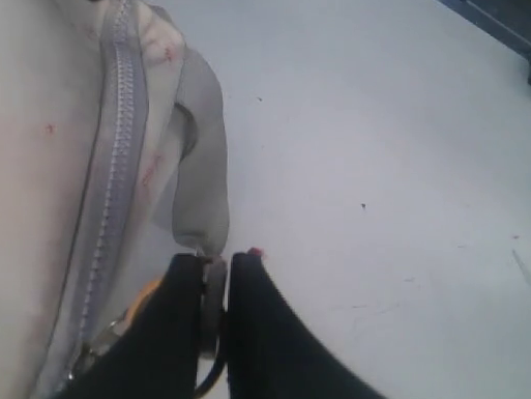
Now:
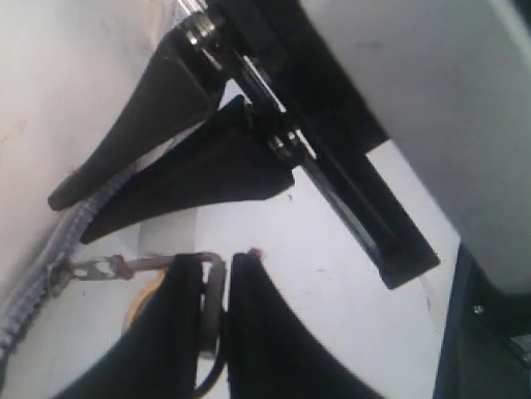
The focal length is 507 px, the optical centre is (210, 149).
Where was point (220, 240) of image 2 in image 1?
[295, 260]
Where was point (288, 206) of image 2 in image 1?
[364, 214]
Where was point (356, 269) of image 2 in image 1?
[450, 273]
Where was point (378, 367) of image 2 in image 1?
[489, 377]
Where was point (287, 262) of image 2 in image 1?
[370, 274]
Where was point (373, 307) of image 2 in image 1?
[475, 311]
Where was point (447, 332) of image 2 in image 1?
out of view
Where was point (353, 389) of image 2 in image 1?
on the gripper
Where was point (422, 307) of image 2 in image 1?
out of view
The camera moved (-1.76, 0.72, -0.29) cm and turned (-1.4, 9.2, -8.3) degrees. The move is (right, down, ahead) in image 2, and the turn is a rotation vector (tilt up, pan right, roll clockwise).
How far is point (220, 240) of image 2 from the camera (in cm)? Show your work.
Same point in image 1: (295, 260)
Lens distortion: small
Corrected for the turn = (295, 260) rotated by (1.4, -9.2, 8.3) degrees = (197, 251)
Parallax in x = 197 - 220 = -23 px
Pixels from centre = 197 - 210 = -13 px
Depth = (focal length * move right - pixels from centre * move ahead) / parallax = (507 * (-1.76) - (-13) * (-0.29)) / (-23) = (-892.32 - 3.77) / (-23) = -896.09 / (-23) = 39.0 cm
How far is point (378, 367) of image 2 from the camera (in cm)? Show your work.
Same point in image 1: (489, 377)
Lens distortion: small
Corrected for the turn = (489, 377) rotated by (1.4, -9.2, 8.3) degrees = (357, 377)
Parallax in x = 357 - 378 = -21 px
Pixels from centre = 357 - 210 = 147 px
Depth = (focal length * move right - pixels from centre * move ahead) / parallax = (507 * (-1.76) - 147 * (-0.29)) / (-21) = (-892.32 - (-42.63)) / (-21) = -849.69 / (-21) = 40.5 cm
